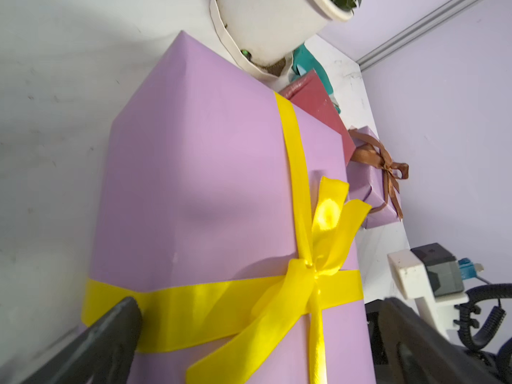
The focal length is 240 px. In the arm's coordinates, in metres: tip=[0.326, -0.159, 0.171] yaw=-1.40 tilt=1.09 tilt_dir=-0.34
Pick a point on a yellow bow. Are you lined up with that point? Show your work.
Yellow bow: pixel (254, 309)
Going straight down, the gripper lands at: (240, 309)
Error right in the image: about 0.007 m
Error up in the image: about 0.000 m
Image right, in the arm's axes = (cos(yaw), sin(yaw)) = (cos(-1.40), sin(-1.40)) = (0.170, -0.985)
Image up, in the arm's axes = (-sin(yaw), cos(yaw)) = (0.985, 0.170)
Move = error right * image right + error up * image up = 0.007 * (0.170, -0.985) + 0.000 * (0.985, 0.170) = (0.001, -0.007) m
Goal = tip + move = (0.326, -0.159) + (0.001, -0.007) = (0.327, -0.166) m
Distance to move = sqrt(0.001^2 + (-0.007)^2) = 0.007 m
Lined up (within 0.02 m)? 0.007 < 0.02, so yes
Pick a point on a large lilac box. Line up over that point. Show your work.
Large lilac box: pixel (194, 222)
Going straight down, the gripper lands at: (240, 309)
Error right in the image: about -0.025 m
Error up in the image: about 0.032 m
Image right, in the arm's axes = (cos(yaw), sin(yaw)) = (cos(-1.40), sin(-1.40)) = (0.170, -0.985)
Image up, in the arm's axes = (-sin(yaw), cos(yaw)) = (0.985, 0.170)
Move = error right * image right + error up * image up = -0.025 * (0.170, -0.985) + 0.032 * (0.985, 0.170) = (0.027, 0.030) m
Goal = tip + move = (0.326, -0.159) + (0.027, 0.030) = (0.353, -0.129) m
Distance to move = sqrt(0.027^2 + 0.030^2) = 0.040 m
Already lined up (within 0.02 m)? 0.040 >= 0.02, so no
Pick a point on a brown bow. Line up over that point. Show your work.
Brown bow: pixel (367, 156)
Going straight down, the gripper lands at: (240, 309)
Error right in the image: about 0.304 m
Error up in the image: about 0.200 m
Image right, in the arm's axes = (cos(yaw), sin(yaw)) = (cos(-1.40), sin(-1.40)) = (0.170, -0.985)
Image up, in the arm's axes = (-sin(yaw), cos(yaw)) = (0.985, 0.170)
Move = error right * image right + error up * image up = 0.304 * (0.170, -0.985) + 0.200 * (0.985, 0.170) = (0.249, -0.265) m
Goal = tip + move = (0.326, -0.159) + (0.249, -0.265) = (0.575, -0.424) m
Distance to move = sqrt(0.249^2 + (-0.265)^2) = 0.364 m
Already lined up (within 0.02 m)? 0.364 >= 0.02, so no
